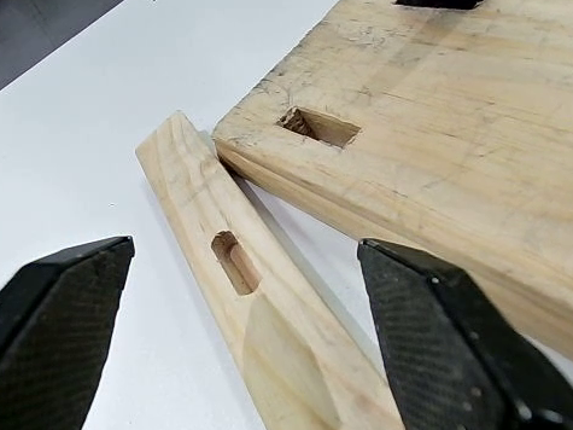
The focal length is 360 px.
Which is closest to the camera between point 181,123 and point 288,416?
Point 288,416.
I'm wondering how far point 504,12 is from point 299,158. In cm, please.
10.4 cm.
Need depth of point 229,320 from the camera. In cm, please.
12.4 cm.
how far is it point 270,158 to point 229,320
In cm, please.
6.9 cm.
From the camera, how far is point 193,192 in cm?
16.4 cm.
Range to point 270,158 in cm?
15.5 cm.
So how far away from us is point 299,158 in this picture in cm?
14.9 cm.
